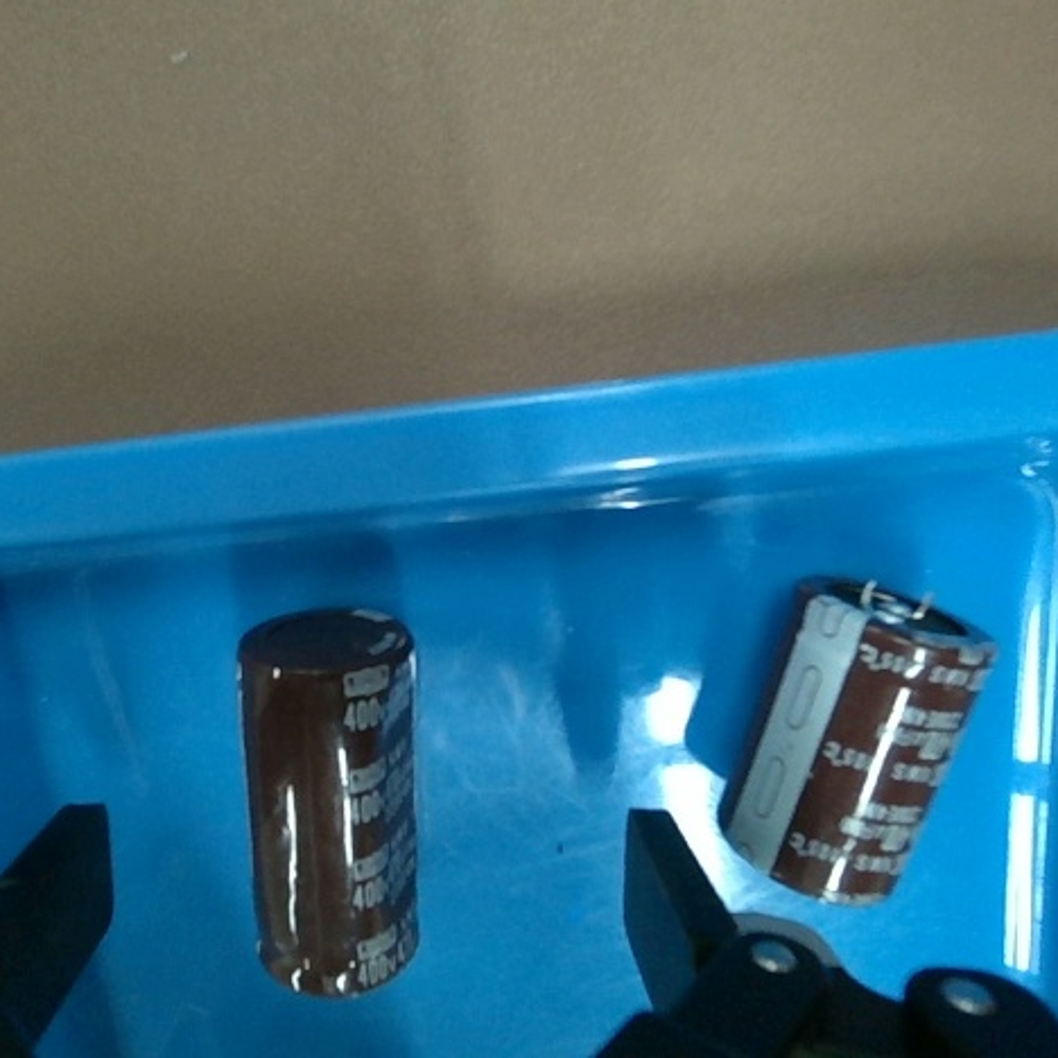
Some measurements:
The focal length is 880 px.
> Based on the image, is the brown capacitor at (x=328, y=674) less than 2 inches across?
yes
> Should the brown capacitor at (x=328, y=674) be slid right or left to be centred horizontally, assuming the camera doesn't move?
right
